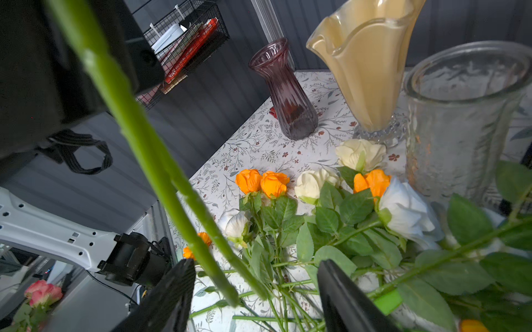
Prompt: How far must you still advance to be level with the purple vase seen at (294, 108)?
1. 55.4cm
2. 38.6cm
Response: 2

Prompt: How far to the left or right of where the gripper is pointing is the white rose seen at (361, 153)?
1. right: 18.1cm
2. left: 18.1cm
Response: 1

Prompt: in gripper-cam coordinates, is the cream wavy vase seen at (359, 39) an up move or a down move?
1. up
2. down
Response: 1

Prompt: Is the tool tip left of the cream wavy vase seen at (359, 39)?
1. Yes
2. No
Response: 1

Prompt: Give the horizontal offset in the image from the fingertips to the purple vase seen at (294, 108).
1. right: 8.3cm
2. left: 8.3cm
Response: 1

Prompt: So how far away from us is the cream wavy vase seen at (359, 39) in this picture?
1. 15.8cm
2. 11.1cm
3. 22.6cm
Response: 3

